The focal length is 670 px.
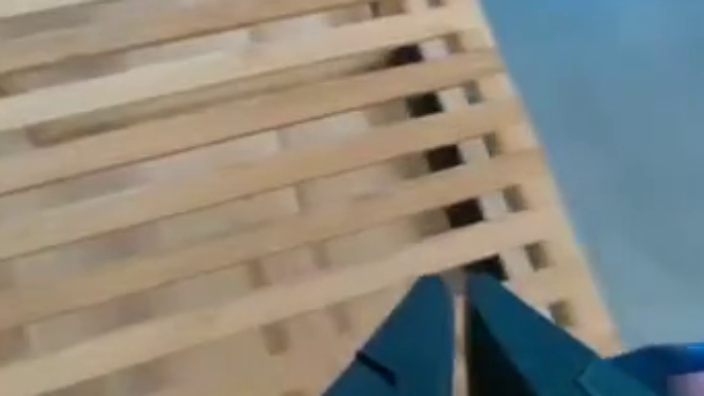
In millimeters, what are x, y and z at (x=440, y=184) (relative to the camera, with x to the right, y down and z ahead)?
(40, -6, 295)

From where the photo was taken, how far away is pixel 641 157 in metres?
1.479

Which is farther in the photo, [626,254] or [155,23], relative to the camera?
[626,254]

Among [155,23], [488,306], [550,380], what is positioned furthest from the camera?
[155,23]

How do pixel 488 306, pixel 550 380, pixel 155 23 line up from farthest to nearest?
pixel 155 23 → pixel 488 306 → pixel 550 380

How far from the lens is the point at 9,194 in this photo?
280mm

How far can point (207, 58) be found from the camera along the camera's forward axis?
0.307m

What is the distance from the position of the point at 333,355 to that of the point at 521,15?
4.824ft

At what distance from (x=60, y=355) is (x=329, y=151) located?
13.3 cm

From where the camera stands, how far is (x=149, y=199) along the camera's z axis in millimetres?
283

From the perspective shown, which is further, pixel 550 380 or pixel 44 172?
pixel 44 172

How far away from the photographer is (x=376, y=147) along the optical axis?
0.982 ft

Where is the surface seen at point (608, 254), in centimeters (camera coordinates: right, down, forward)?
(55.0, 12.1, 139.6)

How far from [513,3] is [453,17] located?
53.94 inches

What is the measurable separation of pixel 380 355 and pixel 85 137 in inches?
10.05

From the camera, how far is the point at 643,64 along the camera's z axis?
1562 mm

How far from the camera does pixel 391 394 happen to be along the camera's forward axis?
2.58 inches

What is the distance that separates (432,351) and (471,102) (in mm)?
255

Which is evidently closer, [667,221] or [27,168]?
[27,168]

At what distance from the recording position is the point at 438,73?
12.38 inches

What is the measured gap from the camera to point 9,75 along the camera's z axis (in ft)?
0.973

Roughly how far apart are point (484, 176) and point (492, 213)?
0.057ft

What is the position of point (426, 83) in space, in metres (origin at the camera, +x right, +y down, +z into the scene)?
(0.036, -0.054, 0.312)
